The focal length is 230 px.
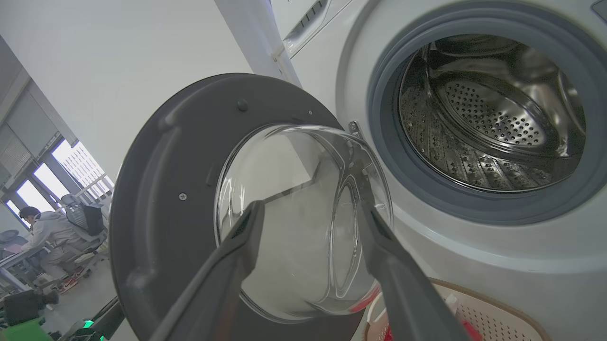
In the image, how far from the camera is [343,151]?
30.6 centimetres

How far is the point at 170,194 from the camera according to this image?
0.216 m

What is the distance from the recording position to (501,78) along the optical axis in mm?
504

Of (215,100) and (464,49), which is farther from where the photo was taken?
(464,49)

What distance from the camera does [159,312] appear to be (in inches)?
7.38

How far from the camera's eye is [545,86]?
455 millimetres

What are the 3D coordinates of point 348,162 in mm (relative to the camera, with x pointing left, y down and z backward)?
(-62, -8, -309)

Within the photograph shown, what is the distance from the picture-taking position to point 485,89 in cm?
53.6

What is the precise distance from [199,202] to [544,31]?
368 millimetres

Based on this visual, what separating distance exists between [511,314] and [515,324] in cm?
1.7

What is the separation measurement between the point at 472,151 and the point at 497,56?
0.219 metres

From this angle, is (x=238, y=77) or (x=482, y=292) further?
(x=482, y=292)

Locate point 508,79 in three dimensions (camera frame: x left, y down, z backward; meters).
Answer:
(-0.460, -0.196, -0.497)

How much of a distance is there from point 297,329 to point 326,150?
0.737ft

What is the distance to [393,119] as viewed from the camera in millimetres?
443

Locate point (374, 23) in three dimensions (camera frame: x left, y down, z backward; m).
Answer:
(-0.105, -0.206, -0.327)

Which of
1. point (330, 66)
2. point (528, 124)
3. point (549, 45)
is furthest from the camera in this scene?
point (528, 124)

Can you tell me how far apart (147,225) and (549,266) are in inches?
20.06

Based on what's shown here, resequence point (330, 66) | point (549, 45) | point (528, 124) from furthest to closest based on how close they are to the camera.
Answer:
1. point (528, 124)
2. point (330, 66)
3. point (549, 45)

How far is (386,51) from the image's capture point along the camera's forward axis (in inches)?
13.52

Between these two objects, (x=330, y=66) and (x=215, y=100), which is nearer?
(x=215, y=100)

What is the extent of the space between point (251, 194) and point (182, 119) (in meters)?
0.105

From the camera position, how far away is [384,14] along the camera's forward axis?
1.013 feet
